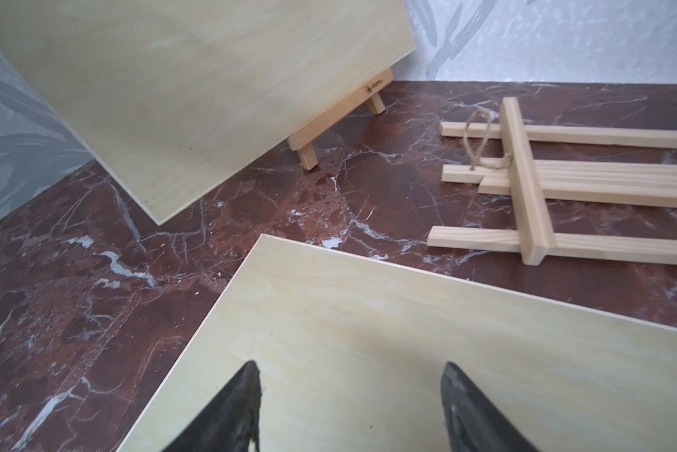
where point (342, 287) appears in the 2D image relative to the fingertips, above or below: above
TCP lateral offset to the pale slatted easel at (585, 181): right by 22.7 cm
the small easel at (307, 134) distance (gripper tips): 27.4 cm
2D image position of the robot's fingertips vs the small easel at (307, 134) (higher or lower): lower
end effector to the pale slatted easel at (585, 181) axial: 17.6 cm
